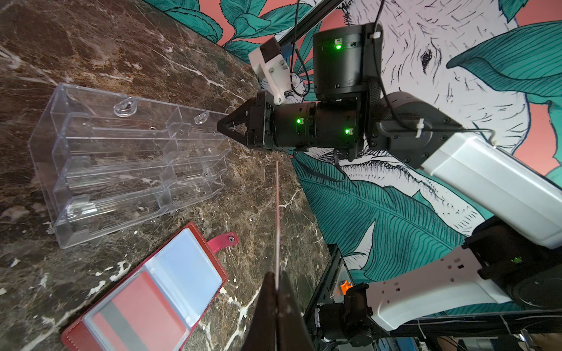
**Question:** depth from camera for point (x=313, y=233)
**Answer:** 0.627 m

**Question:** Which is nearer to the camera, would you say: point (x=376, y=336) or point (x=86, y=170)?
**Answer:** point (x=86, y=170)

**Question:** Identify whichever of point (x=396, y=320) and point (x=192, y=45) lies farther from the camera.
**Answer:** point (x=192, y=45)

**Question:** Next: point (x=401, y=39) or point (x=130, y=227), which is closer to the camera?
**Answer:** point (x=130, y=227)

**Question:** What distance separates point (x=401, y=39) from point (x=192, y=45)?
**Answer:** 0.597 m

**Question:** Tell me the distance between point (x=396, y=320) and point (x=376, y=336).
**Answer:** 0.060 m

